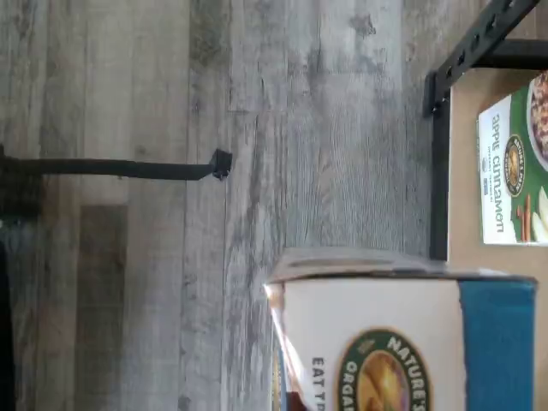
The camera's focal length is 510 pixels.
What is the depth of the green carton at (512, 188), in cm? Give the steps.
Physical size ≈ 12.1 cm
Edge pixels: (512, 94), (512, 243)
Size in pixels = 243 - 94 = 149 px
Distance = focal length · physical size / size in pixels = 510 · 12.1 / 149 = 41.4 cm
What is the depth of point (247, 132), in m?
0.60
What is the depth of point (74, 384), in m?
0.59
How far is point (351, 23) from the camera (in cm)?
60.2
